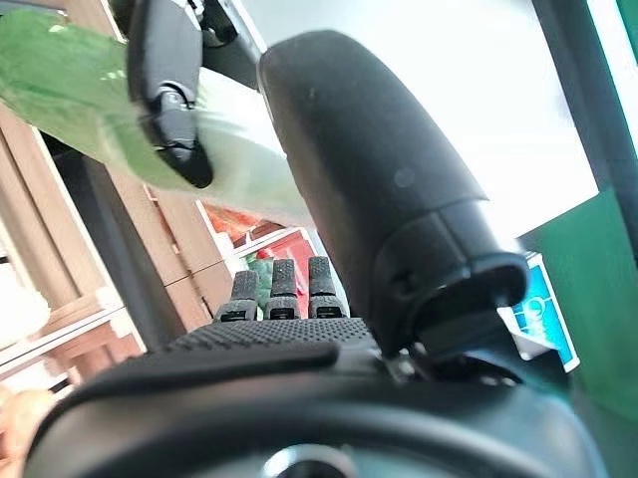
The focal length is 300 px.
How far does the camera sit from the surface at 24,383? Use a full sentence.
From where the picture was taken, the surface at 24,383 is about 40.3cm away.

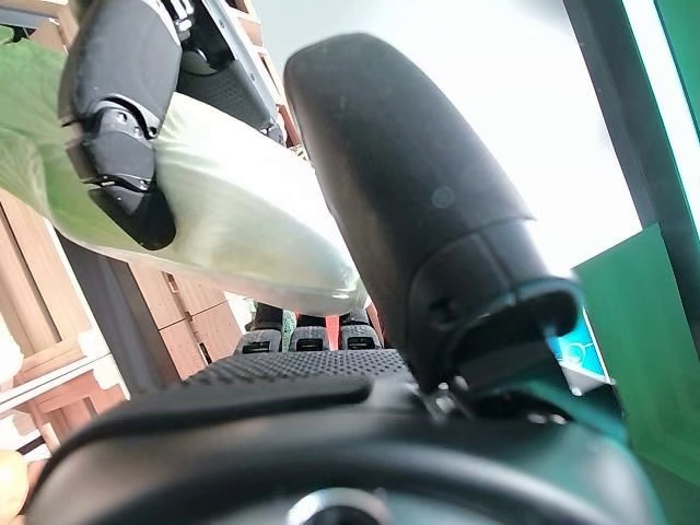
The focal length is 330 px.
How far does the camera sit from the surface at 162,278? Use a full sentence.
From where the picture was taken, the surface at 162,278 is about 43.7cm away.

